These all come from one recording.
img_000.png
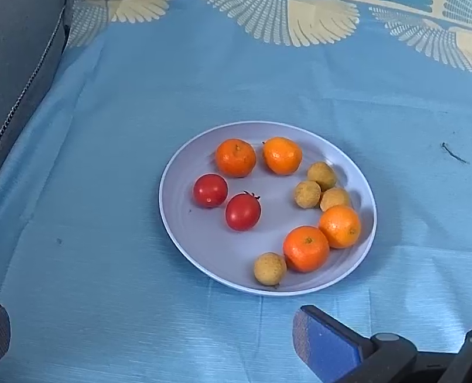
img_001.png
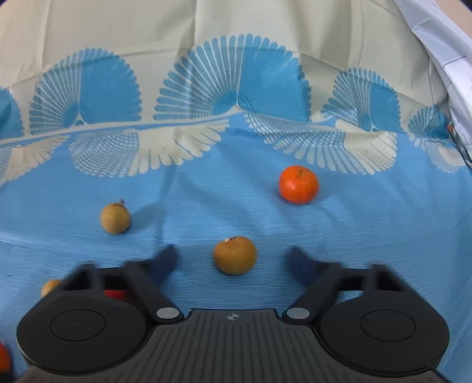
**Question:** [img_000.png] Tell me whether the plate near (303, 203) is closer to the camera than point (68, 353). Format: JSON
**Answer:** {"answer": false}

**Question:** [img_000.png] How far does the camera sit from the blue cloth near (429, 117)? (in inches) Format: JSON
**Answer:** {"answer_in": 19.7}

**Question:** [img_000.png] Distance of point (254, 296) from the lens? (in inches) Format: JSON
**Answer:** {"answer_in": 13.3}

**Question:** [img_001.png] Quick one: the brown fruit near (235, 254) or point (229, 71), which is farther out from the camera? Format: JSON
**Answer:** {"answer": "point (229, 71)"}

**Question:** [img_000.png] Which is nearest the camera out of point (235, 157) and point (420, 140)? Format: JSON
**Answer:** {"answer": "point (235, 157)"}

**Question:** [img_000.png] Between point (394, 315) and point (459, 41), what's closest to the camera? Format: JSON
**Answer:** {"answer": "point (394, 315)"}

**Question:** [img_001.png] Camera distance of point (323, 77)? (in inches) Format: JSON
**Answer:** {"answer_in": 12.4}

